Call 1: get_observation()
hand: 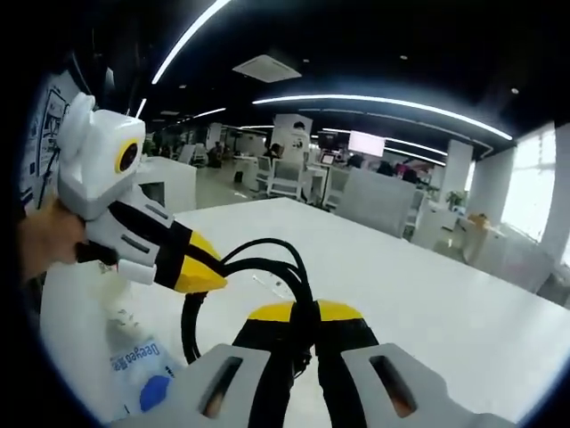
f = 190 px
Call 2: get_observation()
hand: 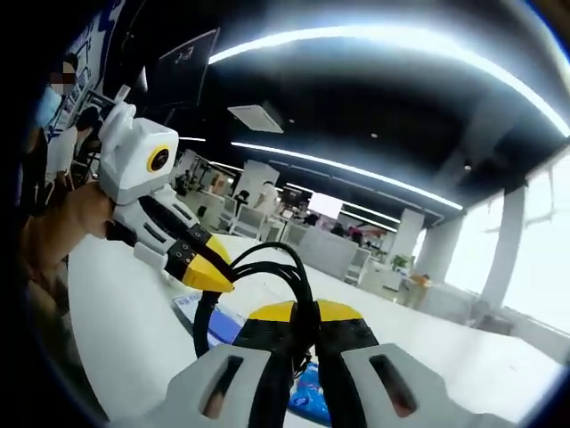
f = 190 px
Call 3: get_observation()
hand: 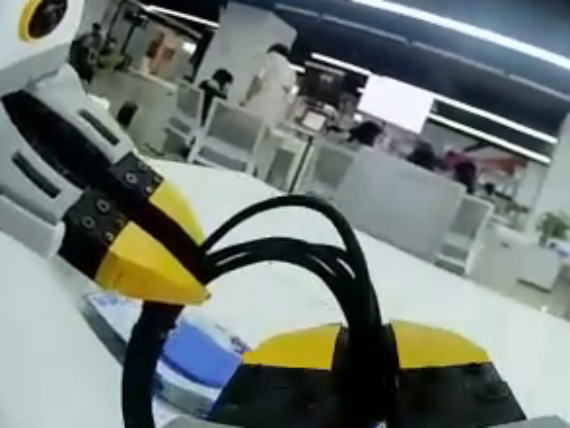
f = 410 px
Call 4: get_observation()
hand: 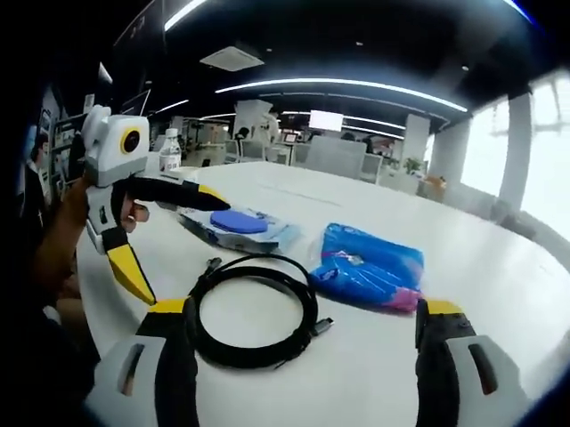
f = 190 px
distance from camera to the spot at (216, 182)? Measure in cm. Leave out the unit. 59
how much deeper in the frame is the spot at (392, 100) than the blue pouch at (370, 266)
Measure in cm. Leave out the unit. 386
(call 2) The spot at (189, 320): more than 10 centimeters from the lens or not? yep
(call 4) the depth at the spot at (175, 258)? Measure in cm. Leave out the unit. 21
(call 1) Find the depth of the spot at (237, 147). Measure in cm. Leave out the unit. 492
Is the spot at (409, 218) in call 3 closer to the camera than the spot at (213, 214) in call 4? nope
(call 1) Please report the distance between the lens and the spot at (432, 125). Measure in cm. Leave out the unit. 366
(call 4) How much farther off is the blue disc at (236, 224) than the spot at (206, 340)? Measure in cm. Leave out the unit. 18
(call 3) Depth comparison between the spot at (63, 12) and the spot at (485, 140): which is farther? spot at (485, 140)
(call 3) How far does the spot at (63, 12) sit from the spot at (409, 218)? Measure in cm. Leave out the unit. 143
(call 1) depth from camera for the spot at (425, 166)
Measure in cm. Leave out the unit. 436
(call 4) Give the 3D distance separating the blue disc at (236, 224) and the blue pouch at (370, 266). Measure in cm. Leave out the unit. 21
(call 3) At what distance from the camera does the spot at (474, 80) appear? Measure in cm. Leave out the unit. 469
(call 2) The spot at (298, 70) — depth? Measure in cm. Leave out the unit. 197
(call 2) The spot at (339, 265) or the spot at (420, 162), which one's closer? spot at (339, 265)
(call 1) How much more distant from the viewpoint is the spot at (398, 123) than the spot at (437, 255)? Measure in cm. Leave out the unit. 368
